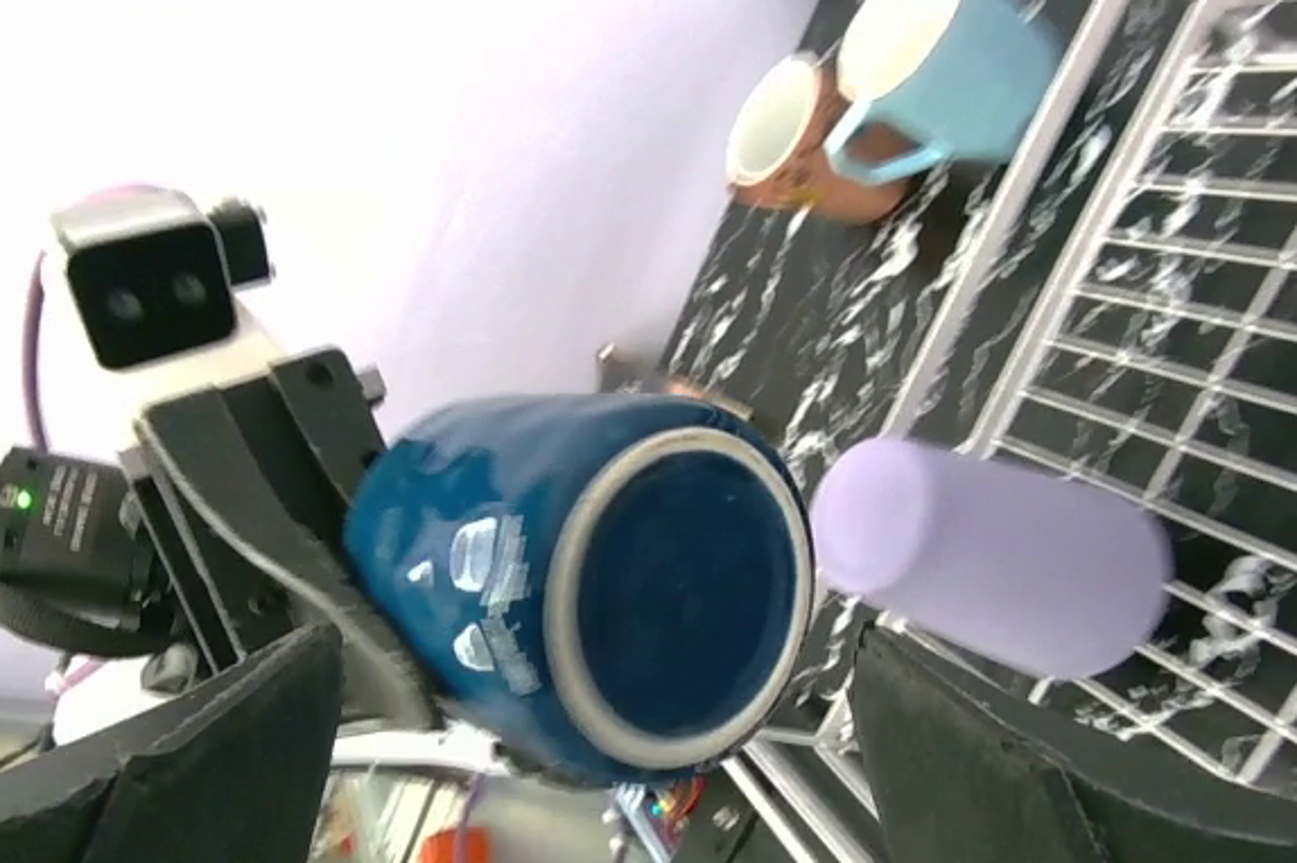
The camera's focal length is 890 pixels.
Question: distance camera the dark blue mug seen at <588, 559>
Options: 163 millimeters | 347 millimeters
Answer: 163 millimeters

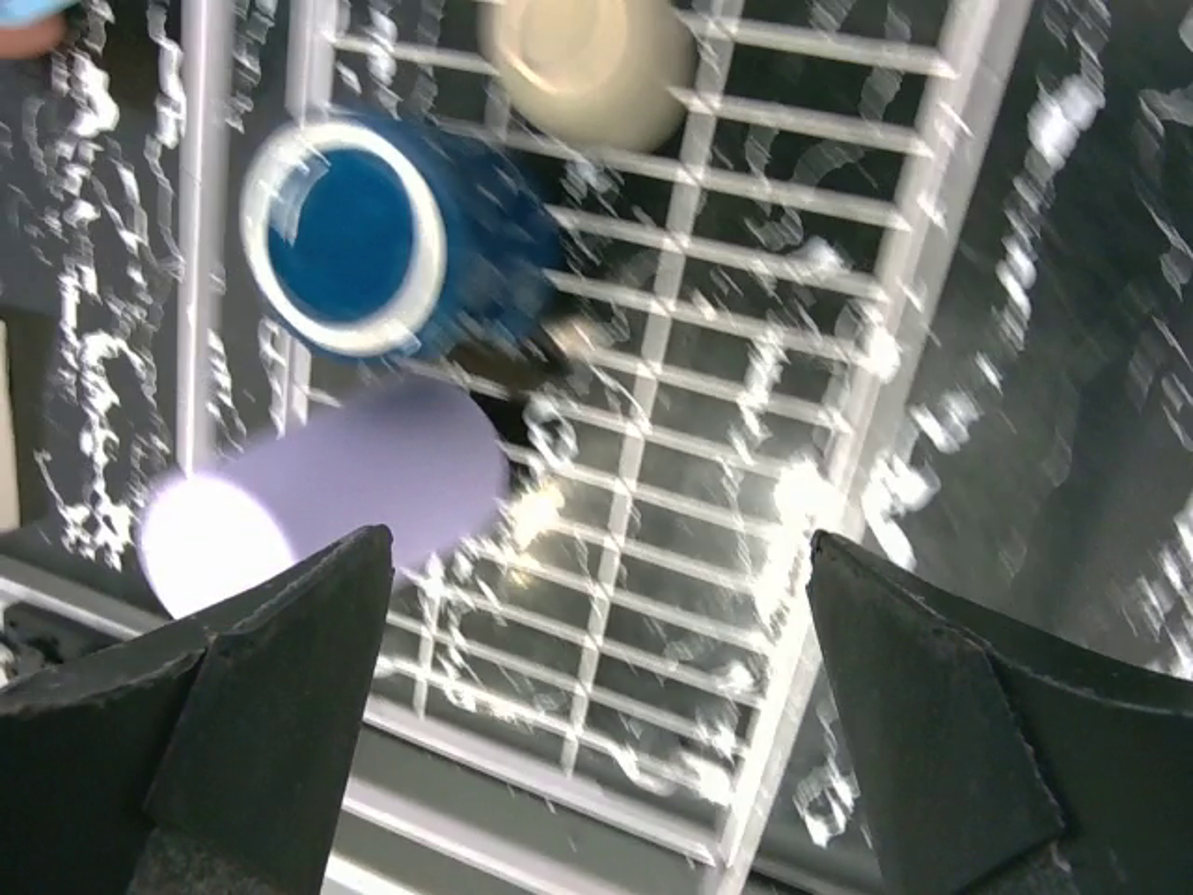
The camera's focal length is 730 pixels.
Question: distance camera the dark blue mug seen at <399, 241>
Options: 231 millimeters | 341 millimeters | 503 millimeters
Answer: 231 millimeters

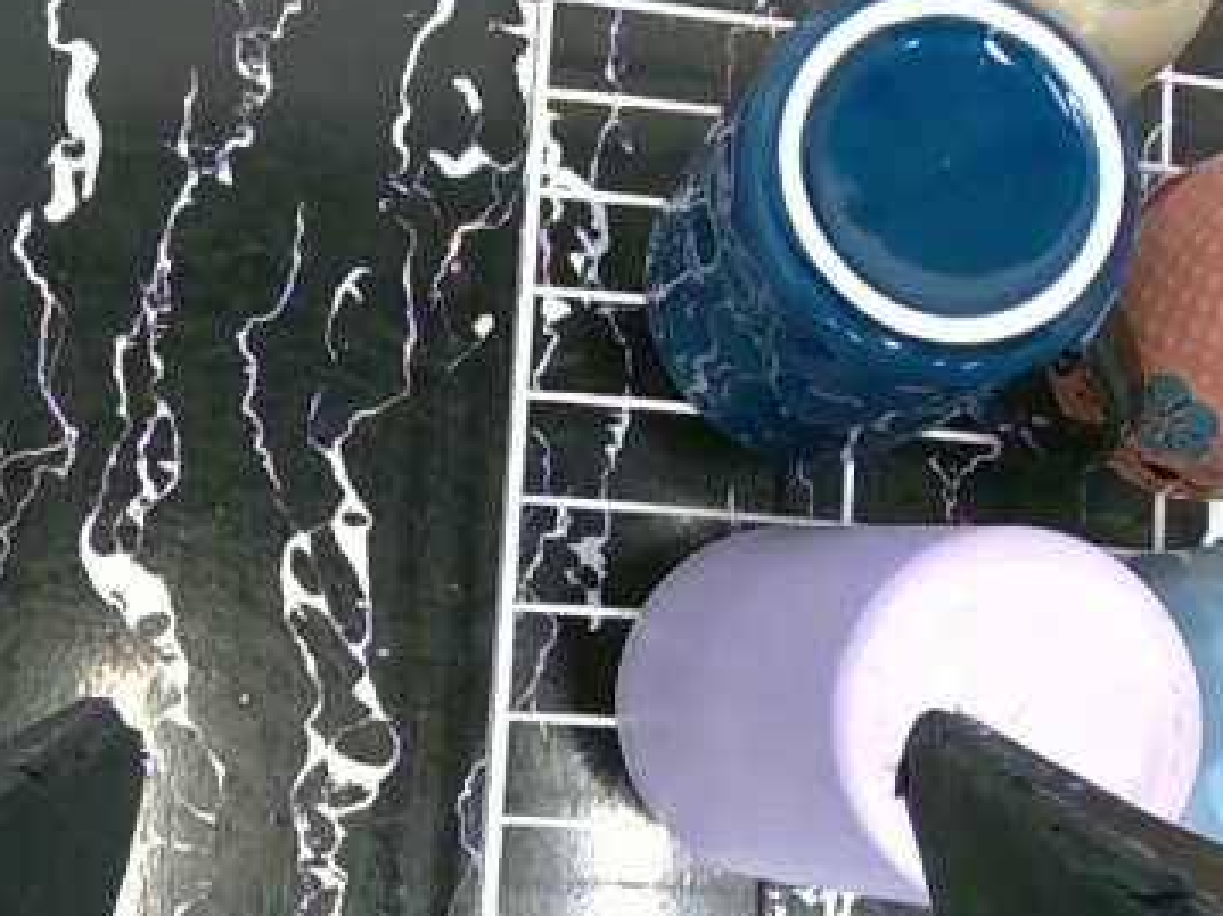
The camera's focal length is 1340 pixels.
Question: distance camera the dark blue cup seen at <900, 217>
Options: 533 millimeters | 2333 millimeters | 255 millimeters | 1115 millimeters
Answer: 255 millimeters

